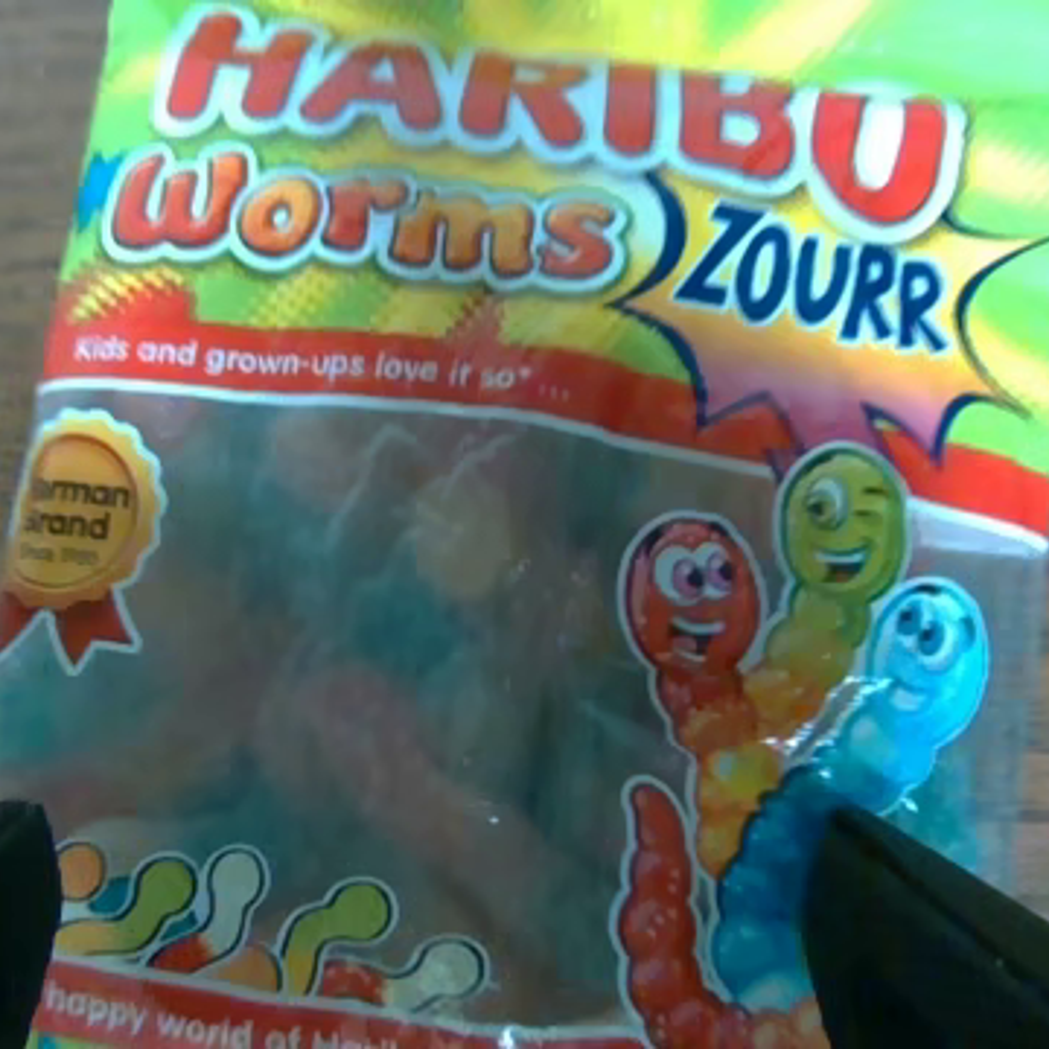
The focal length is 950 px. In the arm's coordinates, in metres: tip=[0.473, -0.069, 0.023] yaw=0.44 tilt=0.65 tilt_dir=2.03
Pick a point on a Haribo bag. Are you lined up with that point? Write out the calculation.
Haribo bag: at (528, 525)
Going straight down, the gripper lands at: (417, 847)
Error right in the picture ≈ 0.013 m
Error up in the picture ≈ 0.037 m
Picture right, in the arm's axes = (cos(yaw), sin(yaw)) = (cos(0.44), sin(0.44)) = (0.905, 0.426)
Picture up, in the arm's axes = (-sin(yaw), cos(yaw)) = (-0.426, 0.905)
Move = error right × picture right + error up × picture up = 0.013 × (0.905, 0.426) + 0.037 × (-0.426, 0.905) = (-0.004, 0.039) m
Target = tip + move = (0.473, -0.069) + (-0.004, 0.039) = (0.469, -0.030) m
Distance to move = √((-0.004)² + 0.039²) = 0.039 m
Lined up (within 0.02 m)? 0.039 ≥ 0.02, so no
